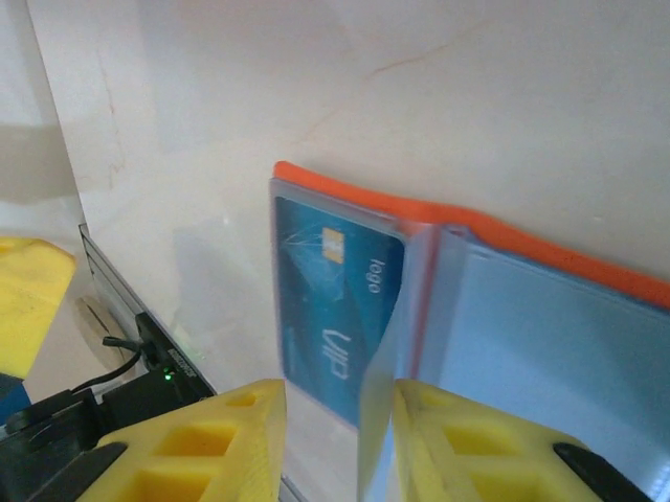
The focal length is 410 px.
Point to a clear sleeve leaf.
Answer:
[384, 402]

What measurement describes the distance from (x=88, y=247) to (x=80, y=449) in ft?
1.12

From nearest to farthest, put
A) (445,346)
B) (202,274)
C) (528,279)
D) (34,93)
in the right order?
(528,279) < (445,346) < (202,274) < (34,93)

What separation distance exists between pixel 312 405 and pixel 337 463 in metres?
0.03

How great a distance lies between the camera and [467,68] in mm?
97

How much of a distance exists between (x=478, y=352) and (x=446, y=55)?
0.08 metres

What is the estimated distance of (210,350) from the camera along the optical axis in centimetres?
30.3

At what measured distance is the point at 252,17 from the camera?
151 millimetres

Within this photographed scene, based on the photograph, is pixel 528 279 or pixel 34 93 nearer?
pixel 528 279

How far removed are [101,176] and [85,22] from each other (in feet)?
0.47

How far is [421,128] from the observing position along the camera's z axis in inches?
4.41

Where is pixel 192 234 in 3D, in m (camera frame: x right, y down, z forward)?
(-0.090, -0.010, 0.261)

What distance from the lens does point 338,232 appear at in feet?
0.43

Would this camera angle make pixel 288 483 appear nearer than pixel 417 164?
No

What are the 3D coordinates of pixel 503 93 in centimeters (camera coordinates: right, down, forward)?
(3.9, -3.6, 9.3)

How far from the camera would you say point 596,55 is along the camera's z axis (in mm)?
78

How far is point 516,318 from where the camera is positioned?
10.3cm

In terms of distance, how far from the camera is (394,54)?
0.365ft
